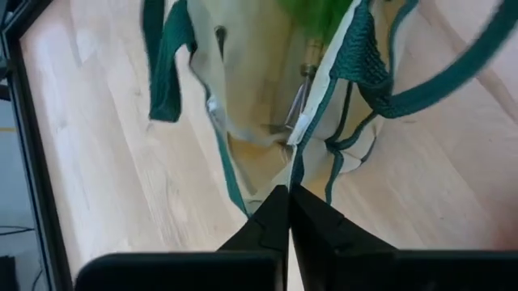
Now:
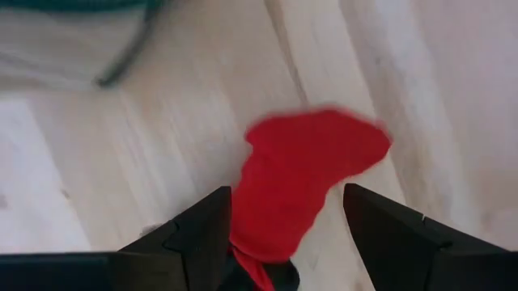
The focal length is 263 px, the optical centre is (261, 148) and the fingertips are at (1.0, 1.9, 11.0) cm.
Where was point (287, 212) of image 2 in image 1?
out of view
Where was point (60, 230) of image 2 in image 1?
out of view
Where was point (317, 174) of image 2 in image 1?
out of view
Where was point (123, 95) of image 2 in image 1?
[364, 176]
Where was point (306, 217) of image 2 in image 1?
out of view
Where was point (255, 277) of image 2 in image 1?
out of view
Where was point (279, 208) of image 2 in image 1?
out of view
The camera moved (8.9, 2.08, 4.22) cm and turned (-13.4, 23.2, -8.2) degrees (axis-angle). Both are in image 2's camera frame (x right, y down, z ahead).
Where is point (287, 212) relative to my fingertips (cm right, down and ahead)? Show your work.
Same point in image 1: out of view, so can't triangulate
Depth by eye ≈ 14.1 cm
Right of the camera = (x − centre x) × depth / focal length = (287 − 261) × 14.1 / 263 = 1.4 cm
Down from the camera = (y − centre y) × depth / focal length = (212 − 148) × 14.1 / 263 = 3.4 cm
From the fingertips = (right, down, depth) − fingertips = (1.4, 3.4, 14.1) − (1.0, 1.9, 11.0) = (0.4, 1.5, 3.1) cm
Would closing now pinch that exact spot? no
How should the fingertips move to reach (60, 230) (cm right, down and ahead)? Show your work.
Same point in image 1: out of view, so can't triangulate
Depth by eye ≈ 20.2 cm
Right of the camera ≈ -15.7 cm
Down from the camera ≈ 6.5 cm
From the fingertips = (right, down, depth) − fingertips = (-15.7, 6.5, 20.2) − (1.0, 1.9, 11.0) = (-16.7, 4.6, 9.2) cm
Would closing now pinch that exact spot? no
